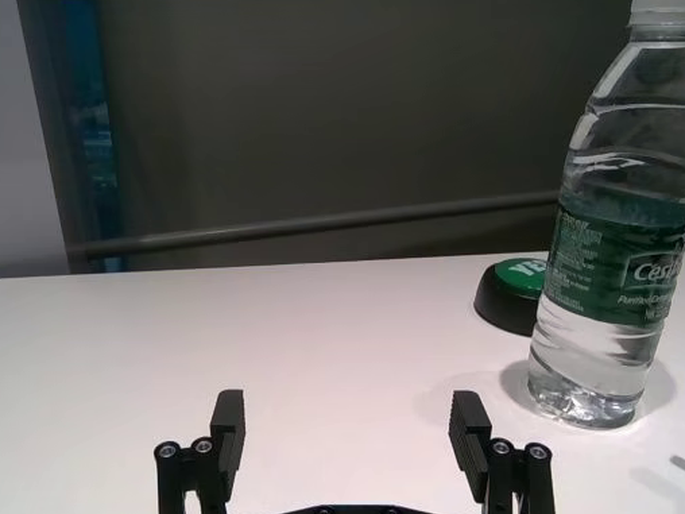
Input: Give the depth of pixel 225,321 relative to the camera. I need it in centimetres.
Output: It's about 41.9 centimetres away.
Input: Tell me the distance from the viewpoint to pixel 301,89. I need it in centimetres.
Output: Around 89.4 centimetres.
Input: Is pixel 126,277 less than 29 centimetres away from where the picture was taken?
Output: Nope
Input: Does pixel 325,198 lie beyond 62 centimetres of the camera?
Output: Yep
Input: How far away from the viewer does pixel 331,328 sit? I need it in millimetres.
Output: The camera is 409 millimetres from pixel 331,328.
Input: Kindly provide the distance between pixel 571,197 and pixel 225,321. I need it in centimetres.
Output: About 26.7 centimetres, straight-line.
